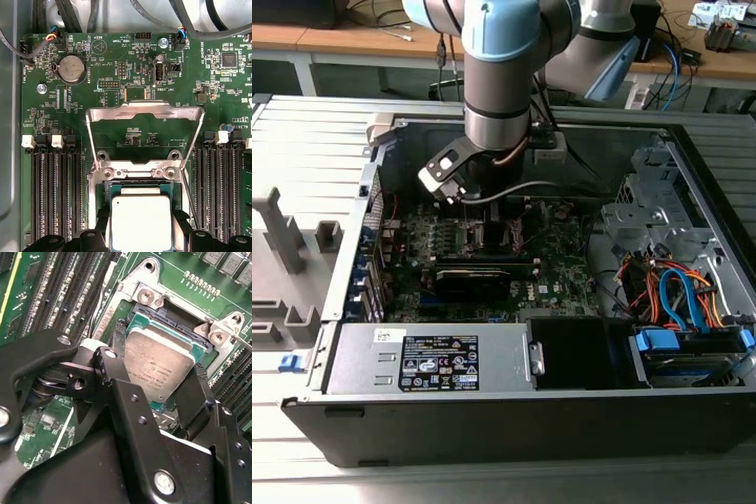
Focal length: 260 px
Question: Can you tell how much farther the camera is from the cpu located at (157, 369) than from pixel (111, 359)? (Unit: centimeters)
Answer: The distance from the camera to the cpu located at (157, 369) minus the distance to pixel (111, 359) comes out to 3.6 centimeters.

Question: Pixel (41, 438) is it farther from camera than pixel (105, 284)? Reply YES or NO.
Answer: YES.

Question: For this image, determine the depth of pixel (10, 354). (Unit: centimeters)
Answer: Pixel (10, 354) sits 8.5 centimeters from the camera.

Question: For this image, determine the depth of pixel (85, 355). (Unit: centimeters)
Answer: From the viewpoint of this photo, pixel (85, 355) is 11.6 centimeters away.

Question: Could you estimate how far pixel (200, 434) is from the camera? (Unit: centimeters)
Answer: The distance from the camera to pixel (200, 434) is 11.3 centimeters.

